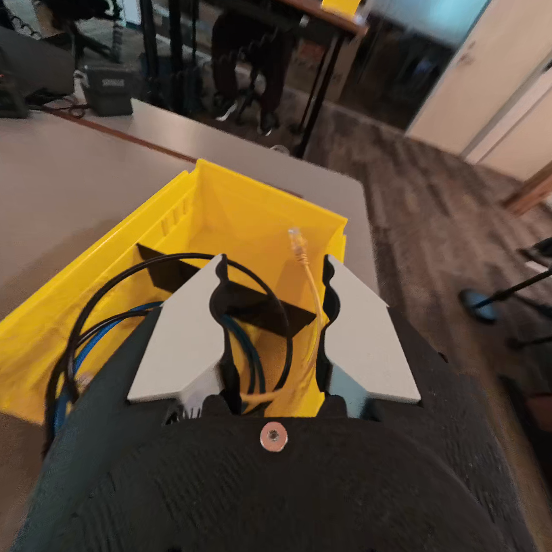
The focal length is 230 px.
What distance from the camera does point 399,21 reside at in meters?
2.590

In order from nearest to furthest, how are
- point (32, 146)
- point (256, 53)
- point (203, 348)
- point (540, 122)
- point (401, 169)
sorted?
1. point (203, 348)
2. point (32, 146)
3. point (256, 53)
4. point (401, 169)
5. point (540, 122)

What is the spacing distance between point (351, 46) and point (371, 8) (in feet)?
1.136

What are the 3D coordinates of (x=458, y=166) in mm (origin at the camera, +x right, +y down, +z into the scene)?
(2499, -1500, 3168)

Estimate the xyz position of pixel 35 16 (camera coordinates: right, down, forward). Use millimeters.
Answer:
(-1949, -2100, 1875)

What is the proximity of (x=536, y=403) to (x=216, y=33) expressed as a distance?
2871mm

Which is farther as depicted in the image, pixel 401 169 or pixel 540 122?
pixel 540 122

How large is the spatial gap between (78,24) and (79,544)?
381.7cm

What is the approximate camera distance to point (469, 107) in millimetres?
3035

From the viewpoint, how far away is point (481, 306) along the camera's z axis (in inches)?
56.37

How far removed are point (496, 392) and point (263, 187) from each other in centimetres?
153.2

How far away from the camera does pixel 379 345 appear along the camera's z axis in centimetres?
7.5

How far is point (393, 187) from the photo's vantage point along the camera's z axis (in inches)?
86.50

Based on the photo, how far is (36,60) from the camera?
474 mm

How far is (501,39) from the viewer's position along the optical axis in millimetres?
2555

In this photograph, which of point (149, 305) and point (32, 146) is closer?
point (149, 305)

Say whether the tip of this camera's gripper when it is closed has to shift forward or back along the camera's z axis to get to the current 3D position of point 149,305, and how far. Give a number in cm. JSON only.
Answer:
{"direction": "forward", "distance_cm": 9.7}

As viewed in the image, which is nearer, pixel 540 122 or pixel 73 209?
pixel 73 209

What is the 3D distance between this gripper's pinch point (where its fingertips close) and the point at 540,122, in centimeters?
491.0

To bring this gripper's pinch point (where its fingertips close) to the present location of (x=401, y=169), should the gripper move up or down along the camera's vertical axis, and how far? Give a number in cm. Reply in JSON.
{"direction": "up", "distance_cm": 114.5}

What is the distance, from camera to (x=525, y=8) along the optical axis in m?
2.369

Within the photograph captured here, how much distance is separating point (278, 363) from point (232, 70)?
7.714 feet

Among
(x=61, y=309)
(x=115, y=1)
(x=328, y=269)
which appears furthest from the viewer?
(x=115, y=1)

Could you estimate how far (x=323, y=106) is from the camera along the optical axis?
3.127 metres

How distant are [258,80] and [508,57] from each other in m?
2.867

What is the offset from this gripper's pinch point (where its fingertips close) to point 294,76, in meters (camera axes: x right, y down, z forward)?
(0.249, -2.628, 2.906)

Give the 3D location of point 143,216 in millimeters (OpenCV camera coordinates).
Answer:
(-131, -59, 228)
